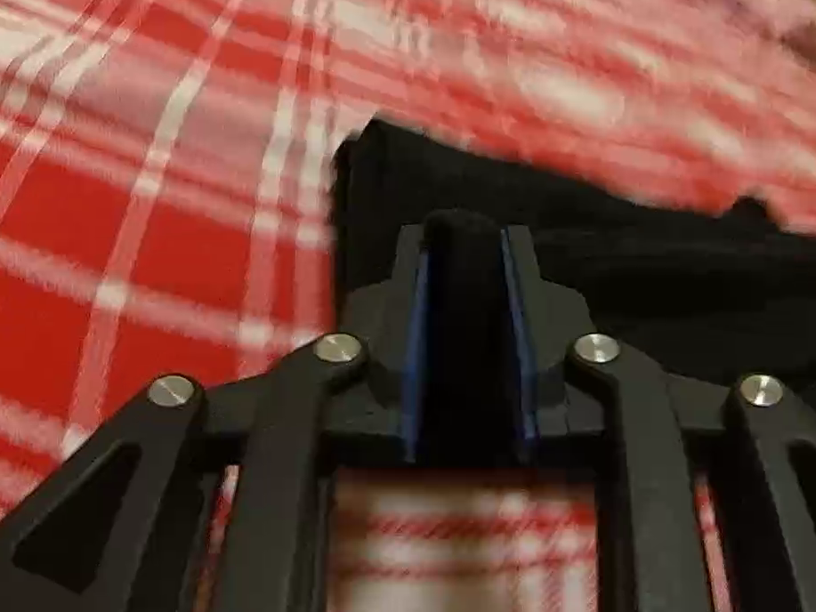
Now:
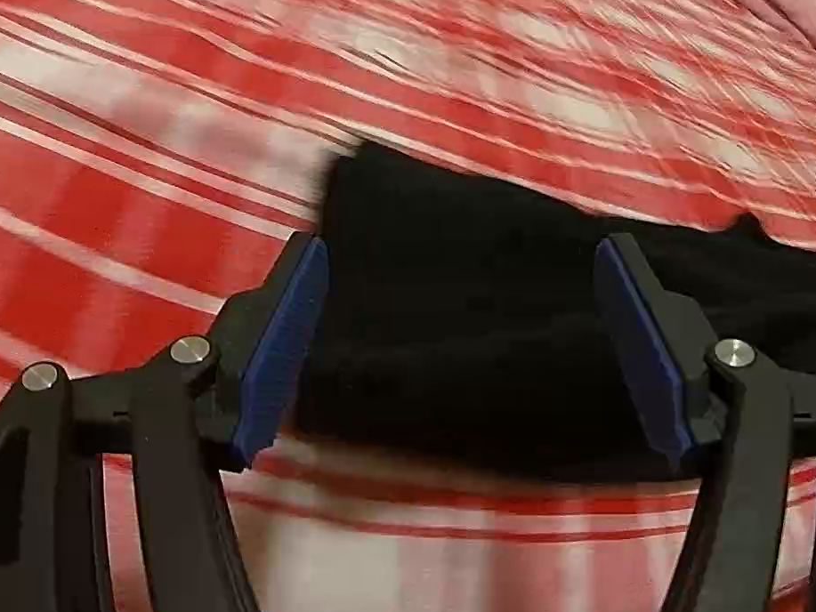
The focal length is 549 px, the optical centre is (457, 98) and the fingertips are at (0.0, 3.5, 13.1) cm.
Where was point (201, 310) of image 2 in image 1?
[219, 330]
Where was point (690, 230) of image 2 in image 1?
[694, 214]
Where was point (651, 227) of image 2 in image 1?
[660, 211]
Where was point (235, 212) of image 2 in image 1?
[243, 209]
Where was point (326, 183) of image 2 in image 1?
[336, 173]
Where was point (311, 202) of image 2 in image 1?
[325, 194]
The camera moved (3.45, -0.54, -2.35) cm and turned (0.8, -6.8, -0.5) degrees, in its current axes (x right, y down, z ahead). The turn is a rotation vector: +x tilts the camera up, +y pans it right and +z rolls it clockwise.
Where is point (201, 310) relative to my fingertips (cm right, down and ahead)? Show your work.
Match in image 1: (219, 330)
Lens distortion: too large to triangulate
Estimated depth ~ 14.4 cm
Right of the camera ~ -7.8 cm
Down from the camera ~ 6.4 cm
Offset = (right, down, depth) - fingertips = (-7.8, 6.4, 14.4) - (0.0, 3.5, 13.1) = (-7.8, 2.9, 1.3) cm
Would closing now pinch that exact spot? no
